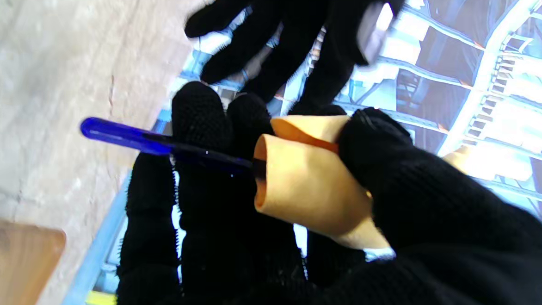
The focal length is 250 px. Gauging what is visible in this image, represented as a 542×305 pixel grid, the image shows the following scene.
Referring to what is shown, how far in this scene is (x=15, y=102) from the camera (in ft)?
0.638

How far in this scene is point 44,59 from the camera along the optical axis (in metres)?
0.208

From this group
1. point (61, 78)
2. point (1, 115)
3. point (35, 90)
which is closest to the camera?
point (1, 115)

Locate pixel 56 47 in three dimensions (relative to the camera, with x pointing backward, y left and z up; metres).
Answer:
(-0.215, 0.190, 0.093)

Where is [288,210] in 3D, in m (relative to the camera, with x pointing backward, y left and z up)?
(-0.074, -0.005, -0.017)

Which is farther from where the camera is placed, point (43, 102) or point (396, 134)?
point (43, 102)

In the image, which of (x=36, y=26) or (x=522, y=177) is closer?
(x=36, y=26)

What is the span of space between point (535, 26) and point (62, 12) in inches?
46.30

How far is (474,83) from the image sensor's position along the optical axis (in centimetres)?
62.7

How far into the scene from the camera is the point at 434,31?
0.685 m

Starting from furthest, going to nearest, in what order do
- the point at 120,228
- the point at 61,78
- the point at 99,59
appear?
the point at 120,228 > the point at 99,59 > the point at 61,78

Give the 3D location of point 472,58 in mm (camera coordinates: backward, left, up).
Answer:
(-667, -527, 246)

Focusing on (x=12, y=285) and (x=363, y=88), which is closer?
(x=12, y=285)

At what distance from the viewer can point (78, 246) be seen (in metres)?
0.357

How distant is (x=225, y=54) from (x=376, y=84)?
478 mm

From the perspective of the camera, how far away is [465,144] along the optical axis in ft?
1.780

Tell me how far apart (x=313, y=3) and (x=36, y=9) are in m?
0.211

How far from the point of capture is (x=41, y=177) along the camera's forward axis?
0.246 meters

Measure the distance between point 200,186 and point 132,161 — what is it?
42.0 cm

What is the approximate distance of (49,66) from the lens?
8.47 inches

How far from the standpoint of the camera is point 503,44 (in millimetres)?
719

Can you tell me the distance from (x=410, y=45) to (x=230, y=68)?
0.638m

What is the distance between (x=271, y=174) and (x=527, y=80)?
3.009ft
